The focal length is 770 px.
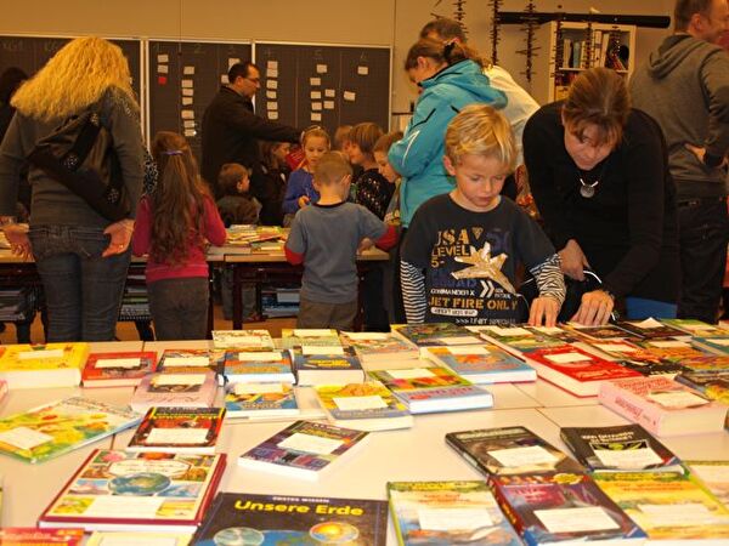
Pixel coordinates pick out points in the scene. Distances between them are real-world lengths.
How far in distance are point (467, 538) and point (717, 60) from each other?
245 cm

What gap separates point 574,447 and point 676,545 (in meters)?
0.30

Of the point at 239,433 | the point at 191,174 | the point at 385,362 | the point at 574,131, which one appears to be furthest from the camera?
the point at 191,174

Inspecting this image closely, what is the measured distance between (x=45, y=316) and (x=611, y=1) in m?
6.61

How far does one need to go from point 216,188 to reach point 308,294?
208cm

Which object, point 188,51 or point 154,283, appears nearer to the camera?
point 154,283

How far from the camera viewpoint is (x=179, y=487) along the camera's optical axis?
1038 mm

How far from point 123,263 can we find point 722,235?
216 cm

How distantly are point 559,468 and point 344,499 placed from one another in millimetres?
314

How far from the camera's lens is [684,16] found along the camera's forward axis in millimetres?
2891

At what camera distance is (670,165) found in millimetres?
2900

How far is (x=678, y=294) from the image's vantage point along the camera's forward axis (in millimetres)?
2363

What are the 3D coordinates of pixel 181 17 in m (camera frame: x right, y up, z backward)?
(-1.74, 2.44, -7.36)

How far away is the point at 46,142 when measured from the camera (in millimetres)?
2557

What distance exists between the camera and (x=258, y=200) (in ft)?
18.8

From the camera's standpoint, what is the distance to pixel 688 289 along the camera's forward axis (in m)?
2.81

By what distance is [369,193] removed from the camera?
4.38m

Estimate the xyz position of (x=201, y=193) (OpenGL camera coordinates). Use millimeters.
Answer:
(-731, 356, -3459)

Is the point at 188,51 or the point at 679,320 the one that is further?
the point at 188,51

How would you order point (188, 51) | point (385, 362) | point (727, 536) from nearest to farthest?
point (727, 536)
point (385, 362)
point (188, 51)

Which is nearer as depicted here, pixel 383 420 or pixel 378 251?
pixel 383 420

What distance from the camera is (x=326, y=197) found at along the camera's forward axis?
3.58m

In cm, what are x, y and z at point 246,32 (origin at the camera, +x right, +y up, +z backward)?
(-114, 233, -746)
